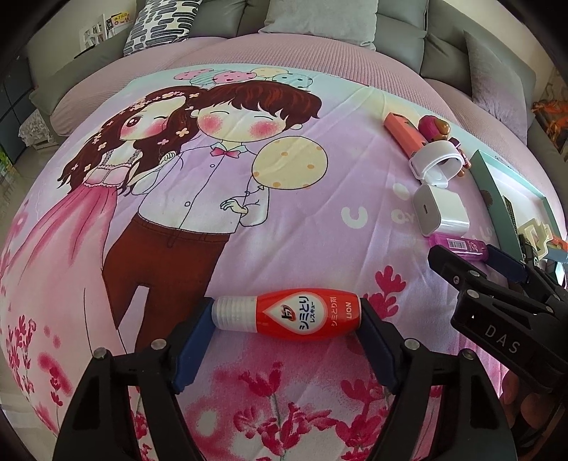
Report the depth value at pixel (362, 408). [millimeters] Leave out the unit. 90
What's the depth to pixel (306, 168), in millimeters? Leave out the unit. 167
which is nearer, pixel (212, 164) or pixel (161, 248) pixel (161, 248)
